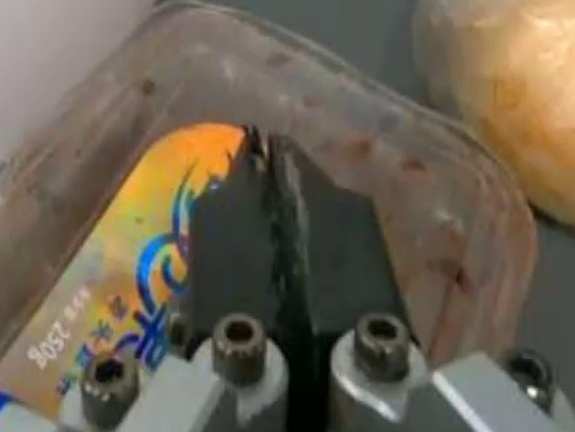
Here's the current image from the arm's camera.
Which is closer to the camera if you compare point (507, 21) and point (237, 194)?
point (237, 194)
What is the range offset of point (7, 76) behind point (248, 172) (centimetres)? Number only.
4.0
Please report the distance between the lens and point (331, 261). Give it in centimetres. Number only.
10.9
